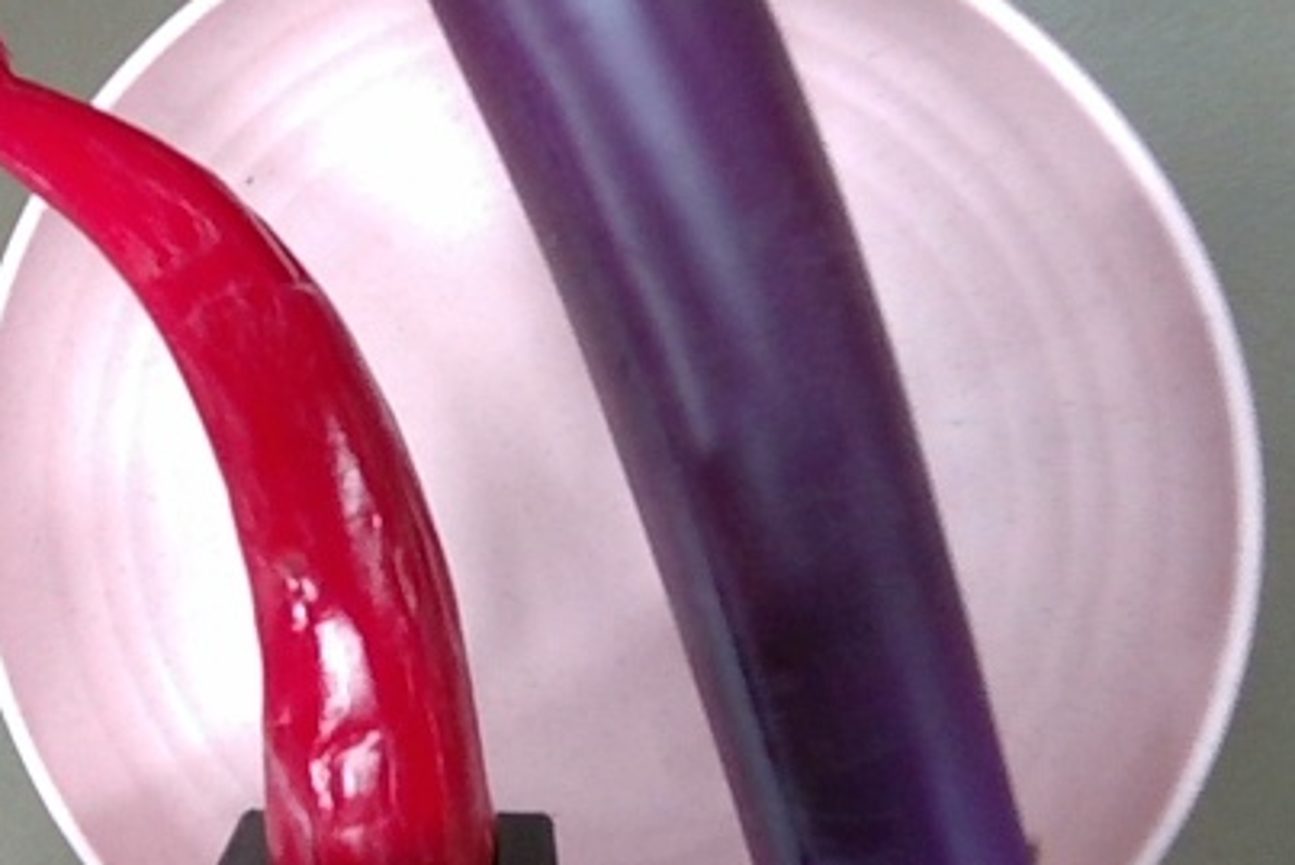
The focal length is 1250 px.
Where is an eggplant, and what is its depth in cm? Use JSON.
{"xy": [721, 364], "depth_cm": 14.5}
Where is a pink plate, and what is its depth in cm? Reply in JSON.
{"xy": [123, 557], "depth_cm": 22.0}
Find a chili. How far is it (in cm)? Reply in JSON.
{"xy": [316, 596], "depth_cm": 14.1}
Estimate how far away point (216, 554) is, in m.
0.222
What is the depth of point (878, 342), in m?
0.150
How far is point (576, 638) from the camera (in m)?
0.213
